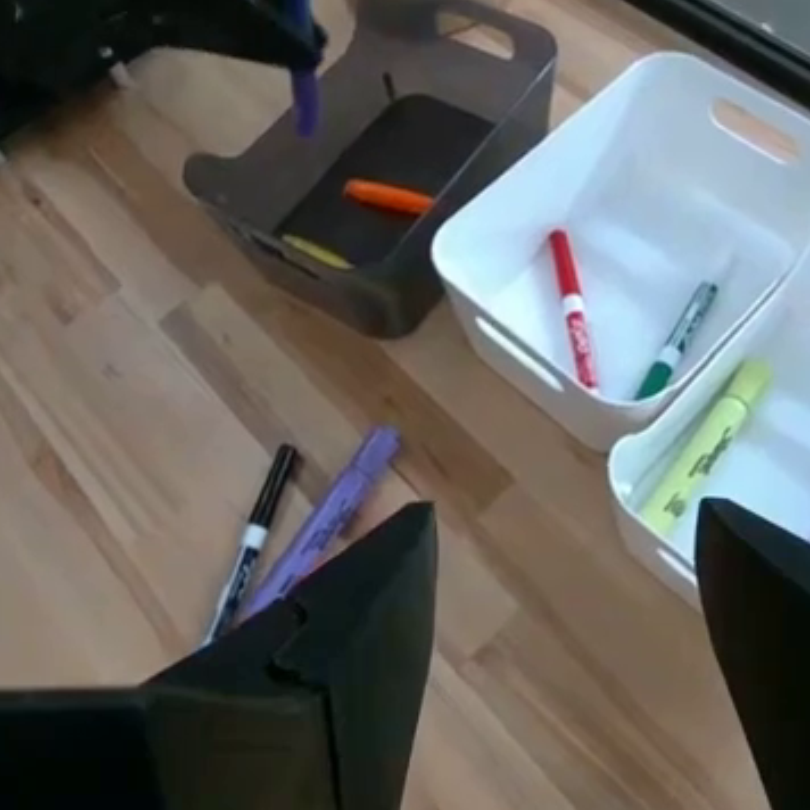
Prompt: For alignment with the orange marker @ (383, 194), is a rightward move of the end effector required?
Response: Nope.

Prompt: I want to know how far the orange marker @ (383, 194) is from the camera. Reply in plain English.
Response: 46.4cm.

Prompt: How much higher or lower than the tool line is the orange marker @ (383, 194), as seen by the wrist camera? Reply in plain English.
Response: 1.6cm up in the tool frame.

